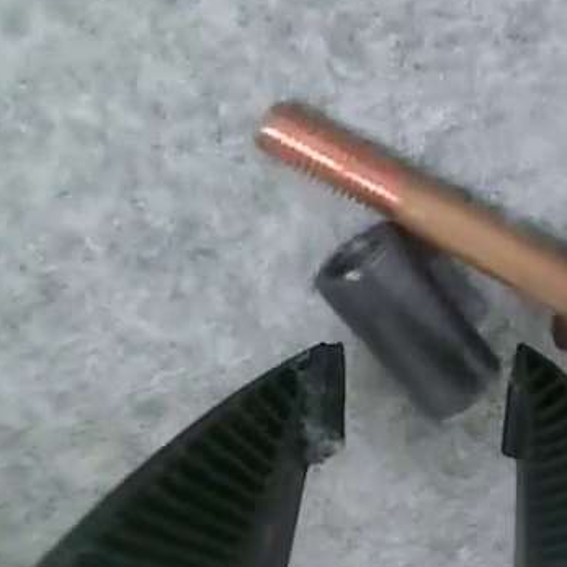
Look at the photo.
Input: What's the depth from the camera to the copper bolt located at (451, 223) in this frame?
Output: ~5.2 inches
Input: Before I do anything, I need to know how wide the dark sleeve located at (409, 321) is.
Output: ~0.7 inches
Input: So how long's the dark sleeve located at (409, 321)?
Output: ~1.5 inches
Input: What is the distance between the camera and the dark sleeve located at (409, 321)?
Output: ~5.1 inches
